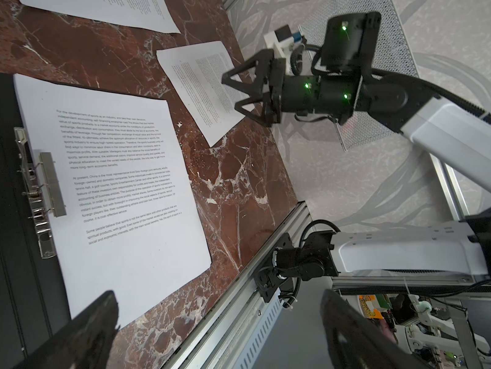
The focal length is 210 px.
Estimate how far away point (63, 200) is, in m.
0.242
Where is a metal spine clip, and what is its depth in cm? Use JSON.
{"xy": [34, 187], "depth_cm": 22.8}
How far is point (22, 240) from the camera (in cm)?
21.1
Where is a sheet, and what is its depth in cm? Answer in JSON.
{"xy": [130, 244], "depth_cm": 28.6}
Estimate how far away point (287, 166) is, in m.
0.772
